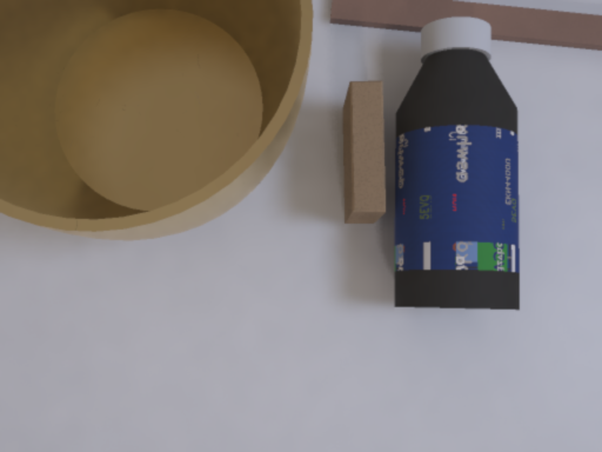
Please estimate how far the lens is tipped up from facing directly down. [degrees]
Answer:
about 6 degrees
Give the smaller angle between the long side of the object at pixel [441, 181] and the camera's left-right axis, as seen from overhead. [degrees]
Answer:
about 89 degrees
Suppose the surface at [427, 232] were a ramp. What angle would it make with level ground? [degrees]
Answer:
about 38 degrees
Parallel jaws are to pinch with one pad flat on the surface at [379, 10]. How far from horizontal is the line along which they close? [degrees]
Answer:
about 90 degrees
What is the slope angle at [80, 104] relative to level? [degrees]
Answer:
about 0 degrees
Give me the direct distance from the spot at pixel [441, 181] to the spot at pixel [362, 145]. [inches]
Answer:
about 1.4 in
